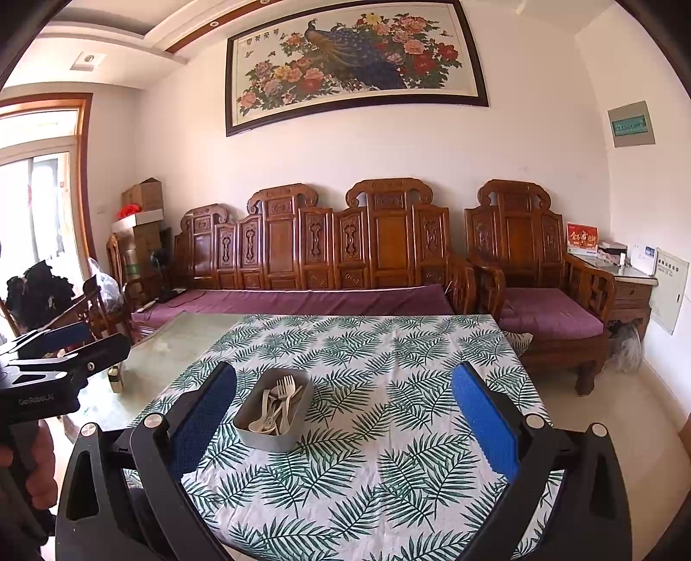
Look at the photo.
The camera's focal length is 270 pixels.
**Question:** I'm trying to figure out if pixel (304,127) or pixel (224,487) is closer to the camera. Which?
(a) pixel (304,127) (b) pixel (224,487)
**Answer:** (b)

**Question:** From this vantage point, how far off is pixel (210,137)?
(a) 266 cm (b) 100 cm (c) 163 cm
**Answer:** (c)

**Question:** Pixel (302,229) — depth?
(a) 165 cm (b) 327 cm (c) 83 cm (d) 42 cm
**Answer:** (a)

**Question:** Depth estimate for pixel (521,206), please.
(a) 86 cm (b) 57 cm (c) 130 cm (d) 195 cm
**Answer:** (c)

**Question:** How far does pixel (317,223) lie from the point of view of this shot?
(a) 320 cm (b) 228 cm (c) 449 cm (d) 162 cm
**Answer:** (d)

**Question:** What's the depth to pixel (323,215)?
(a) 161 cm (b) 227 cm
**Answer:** (a)

